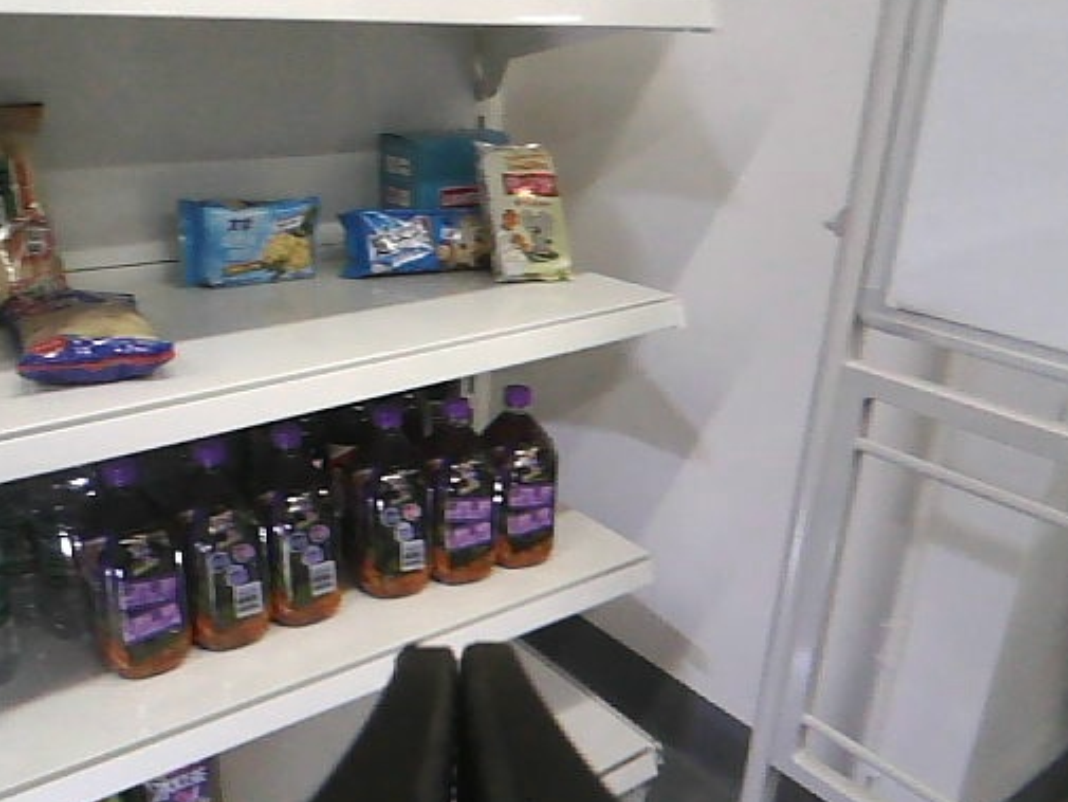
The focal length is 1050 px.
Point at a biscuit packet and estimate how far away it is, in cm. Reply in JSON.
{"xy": [521, 185], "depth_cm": 109.9}
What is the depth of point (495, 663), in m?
0.108
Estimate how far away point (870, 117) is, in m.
0.804
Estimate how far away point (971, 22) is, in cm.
75.2
